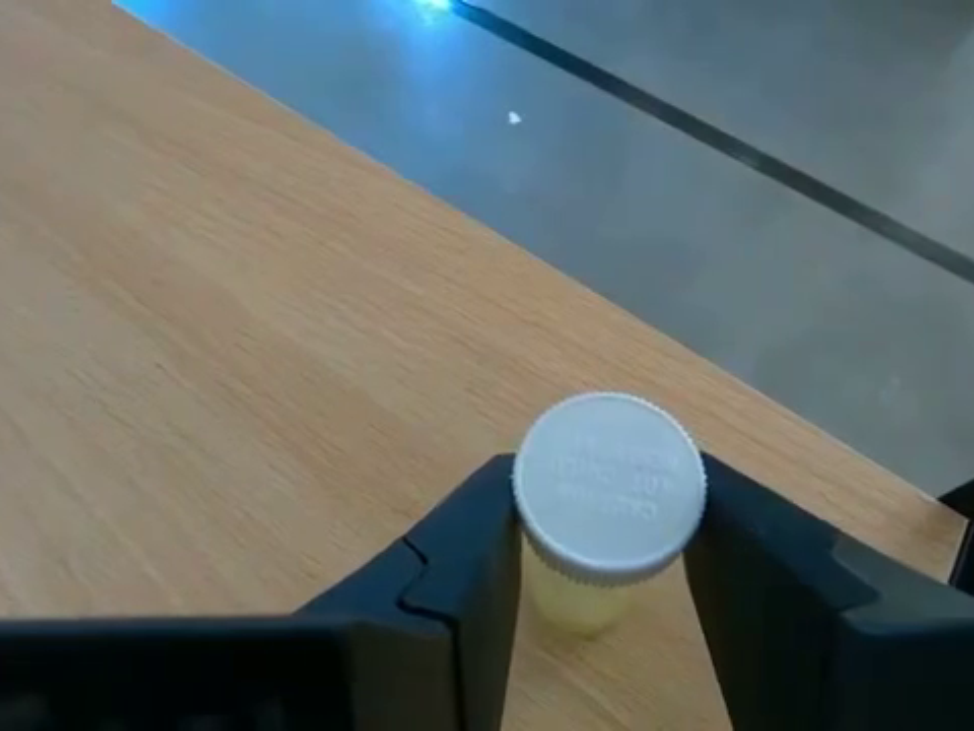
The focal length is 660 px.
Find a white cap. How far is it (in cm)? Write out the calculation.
Position in the image: (607, 480)
Opposite edges: (514, 488), (705, 488)
Span in the image = 705 - 514 = 191 px
Actual span ≈ 2.6 cm
Distance from the camera = focal length · actual span / span in the image = 660 · 2.6 / 191 = 9.0 cm
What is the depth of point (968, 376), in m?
1.290
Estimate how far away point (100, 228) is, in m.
0.173
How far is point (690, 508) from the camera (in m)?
0.088
